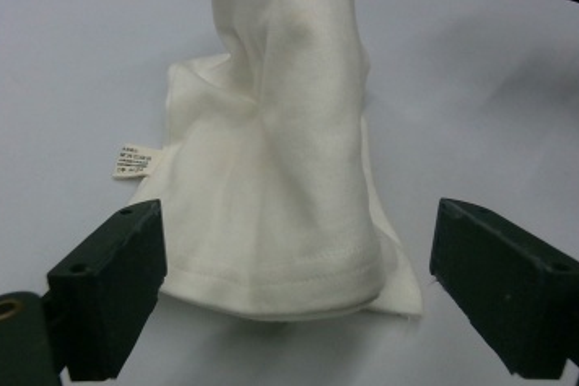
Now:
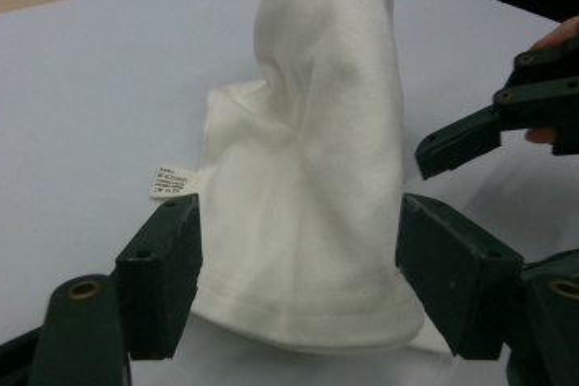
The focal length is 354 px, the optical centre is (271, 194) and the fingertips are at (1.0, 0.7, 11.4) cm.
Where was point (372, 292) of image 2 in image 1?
[330, 256]
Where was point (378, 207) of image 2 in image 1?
[333, 170]
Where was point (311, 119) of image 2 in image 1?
[268, 86]
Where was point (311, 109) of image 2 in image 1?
[268, 76]
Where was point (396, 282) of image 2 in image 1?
[354, 245]
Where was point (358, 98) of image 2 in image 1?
[311, 61]
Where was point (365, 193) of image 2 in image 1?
[320, 156]
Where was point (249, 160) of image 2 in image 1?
[213, 134]
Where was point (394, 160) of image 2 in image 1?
[350, 122]
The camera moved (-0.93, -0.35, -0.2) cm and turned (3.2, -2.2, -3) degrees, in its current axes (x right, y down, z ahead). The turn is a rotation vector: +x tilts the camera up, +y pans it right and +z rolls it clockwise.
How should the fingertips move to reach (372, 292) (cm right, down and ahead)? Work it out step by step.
Same point in image 1: (330, 256)
Lens distortion: small
Corrected for the turn = (330, 256) rotated by (-3.2, 2.2, 3) degrees = (341, 281)
Parallax in x = 341 - 372 = -31 px
Pixels from centre = 341 - 271 = 70 px
Depth = (focal length * move right - pixels from centre * move ahead) / parallax = (354 * (-0.93) - 70 * (-0.2)) / (-31) = (-329.22 - (-14)) / (-31) = -315.22 / (-31) = 10.2 cm
Right of the camera = (x - centre x) * depth / focal length = (372 - 271) * 10.2 / 354 = 2.9 cm
Down from the camera = (y - centre y) * depth / focal length = (292 - 194) * 10.2 / 354 = 2.8 cm
From the fingertips = (right, down, depth) - fingertips = (2.9, 2.8, 10.2) - (1.0, 0.7, 11.4) = (1.9, 2.1, -1.2) cm
Between the fingers? maybe
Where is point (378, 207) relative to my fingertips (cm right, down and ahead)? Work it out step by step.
Same point in image 1: (333, 170)
Lens distortion: small
Corrected for the turn = (333, 170) rotated by (-3.2, 2.2, 3) degrees = (348, 193)
Parallax in x = 348 - 378 = -30 px
Pixels from centre = 348 - 271 = 77 px
Depth = (focal length * move right - pixels from centre * move ahead) / parallax = (354 * (-0.93) - 77 * (-0.2)) / (-30) = (-329.22 - (-15.4)) / (-30) = -313.82 / (-30) = 10.5 cm
Right of the camera = (x - centre x) * depth / focal length = (378 - 271) * 10.5 / 354 = 3.2 cm
Down from the camera = (y - centre y) * depth / focal length = (207 - 194) * 10.5 / 354 = 0.4 cm
From the fingertips = (right, down, depth) - fingertips = (3.2, 0.4, 10.5) - (1.0, 0.7, 11.4) = (2.2, -0.3, -0.9) cm
Between the fingers? maybe
